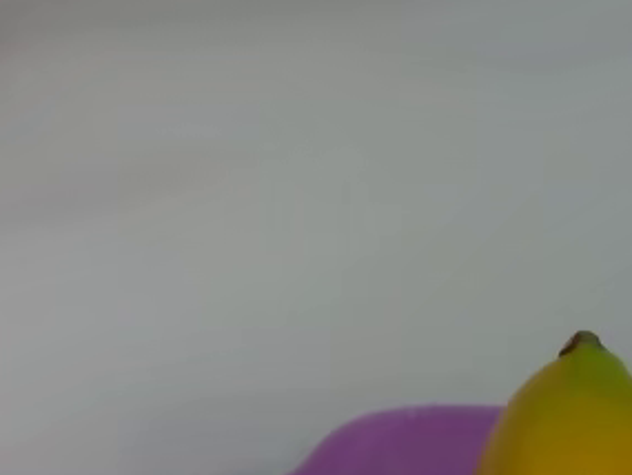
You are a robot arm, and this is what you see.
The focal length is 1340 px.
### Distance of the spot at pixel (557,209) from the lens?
446 millimetres

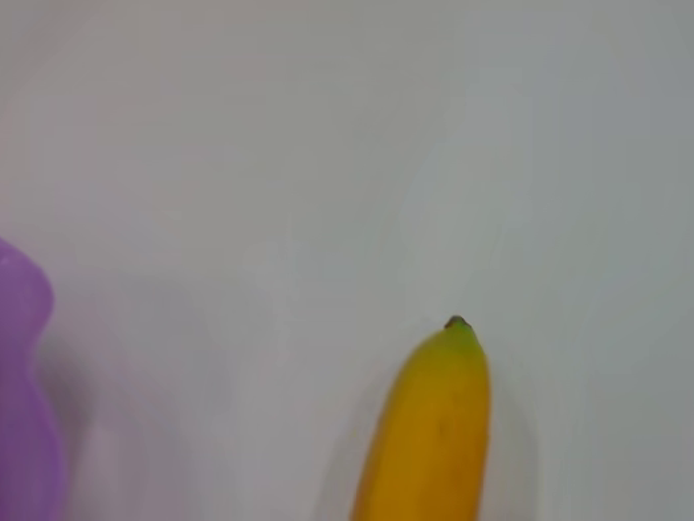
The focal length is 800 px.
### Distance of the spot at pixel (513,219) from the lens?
371 millimetres

